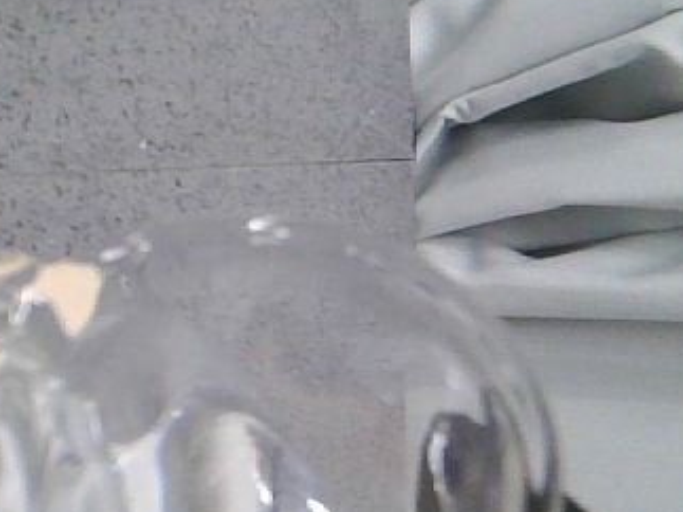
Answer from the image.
lens-to-surface at column 538, row 324 distance: 56.3 cm
the surface at column 206, row 128 depth estimate: 39.6 cm
the surface at column 261, row 466 observed depth: 13.0 cm
farther target (the surface at column 491, row 132, the surface at column 362, row 453): The surface at column 491, row 132
the surface at column 206, row 128 to the surface at column 491, row 132 straight line: 20.1 cm
measured distance the surface at column 362, row 453 to the surface at column 388, row 216: 40.6 cm
